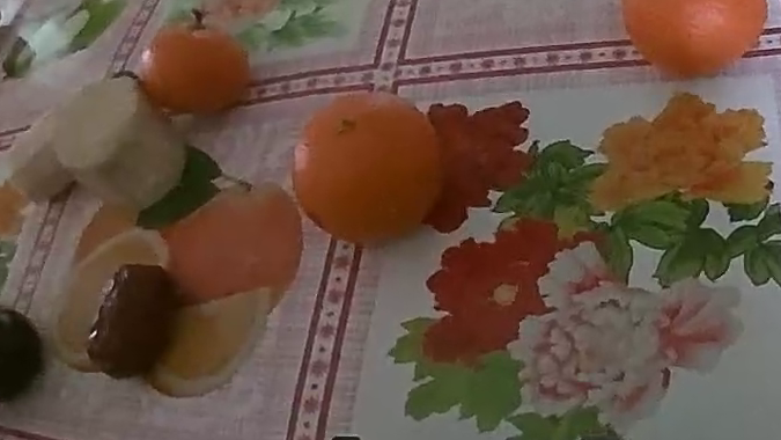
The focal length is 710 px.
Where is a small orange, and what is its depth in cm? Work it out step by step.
Position in the image: (366, 158)
Endpoints: (367, 93), (367, 244)
Apparent size = 244 - 93 = 151 px
Physical size ~ 3.6 cm
Distance from the camera = focal length * physical size / apparent size = 710 * 3.6 / 151 = 16.9 cm
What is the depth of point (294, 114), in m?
0.208
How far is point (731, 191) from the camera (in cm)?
15.5
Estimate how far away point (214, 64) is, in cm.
19.9
